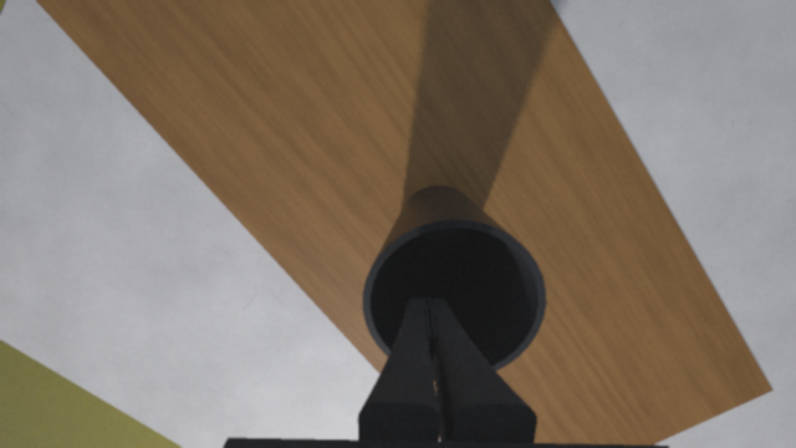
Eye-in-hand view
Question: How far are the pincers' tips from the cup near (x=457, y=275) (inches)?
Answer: ~2.9in

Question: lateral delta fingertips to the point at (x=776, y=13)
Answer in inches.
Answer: right: 7.3in

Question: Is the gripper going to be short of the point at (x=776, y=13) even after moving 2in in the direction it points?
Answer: yes

